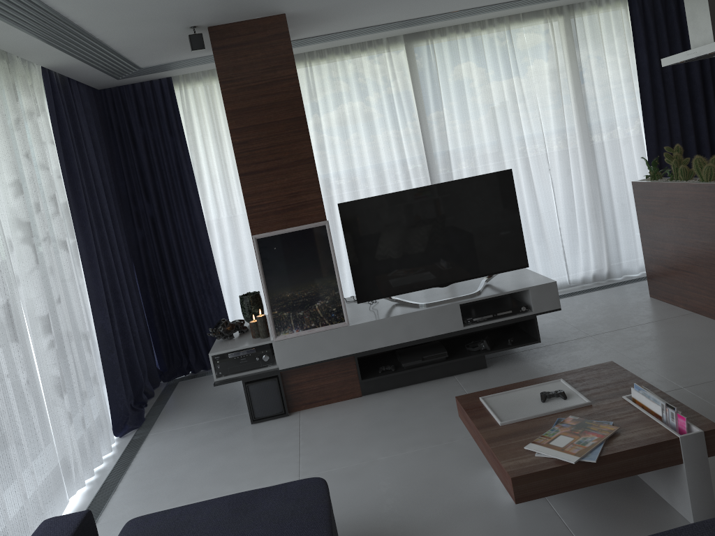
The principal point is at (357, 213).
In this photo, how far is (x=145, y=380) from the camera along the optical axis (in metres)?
4.89

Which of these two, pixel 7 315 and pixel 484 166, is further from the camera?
pixel 484 166

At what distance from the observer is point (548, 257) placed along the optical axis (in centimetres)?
568

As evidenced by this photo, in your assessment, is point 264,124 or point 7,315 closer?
point 7,315

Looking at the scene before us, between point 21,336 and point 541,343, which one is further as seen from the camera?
point 541,343

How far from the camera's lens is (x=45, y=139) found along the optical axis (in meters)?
3.96

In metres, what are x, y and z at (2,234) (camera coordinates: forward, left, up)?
(3.19, 1.84, -0.11)

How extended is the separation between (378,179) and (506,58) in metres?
1.58

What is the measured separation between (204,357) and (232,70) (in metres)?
2.66

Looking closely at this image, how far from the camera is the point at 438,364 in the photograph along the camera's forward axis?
13.4 feet

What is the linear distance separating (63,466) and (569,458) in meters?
2.69

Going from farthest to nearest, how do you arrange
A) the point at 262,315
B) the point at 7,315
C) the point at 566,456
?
the point at 262,315, the point at 7,315, the point at 566,456

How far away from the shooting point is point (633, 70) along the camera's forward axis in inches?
223

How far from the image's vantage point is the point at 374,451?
331 centimetres

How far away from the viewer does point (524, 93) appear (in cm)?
560

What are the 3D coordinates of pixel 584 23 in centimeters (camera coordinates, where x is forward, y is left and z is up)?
(563, -208, 173)

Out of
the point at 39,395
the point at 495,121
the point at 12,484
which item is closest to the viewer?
the point at 12,484

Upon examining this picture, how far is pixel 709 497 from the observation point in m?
2.25

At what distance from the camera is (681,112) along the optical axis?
571 cm

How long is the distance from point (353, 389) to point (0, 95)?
275 cm

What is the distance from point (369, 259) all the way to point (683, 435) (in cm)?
232

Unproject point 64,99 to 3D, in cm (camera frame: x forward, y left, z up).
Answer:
(439, 209, 81)

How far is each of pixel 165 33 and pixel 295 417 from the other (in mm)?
2571
